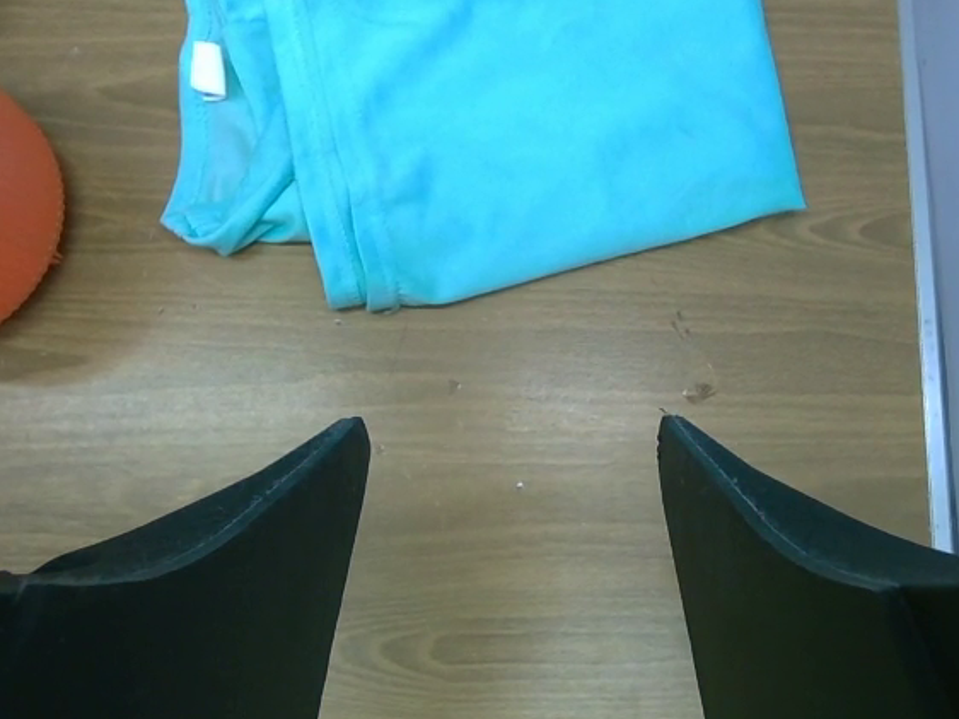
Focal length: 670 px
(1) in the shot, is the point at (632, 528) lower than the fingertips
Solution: yes
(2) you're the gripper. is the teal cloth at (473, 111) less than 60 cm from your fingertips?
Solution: yes
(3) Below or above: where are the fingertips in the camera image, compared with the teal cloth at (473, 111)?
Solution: below
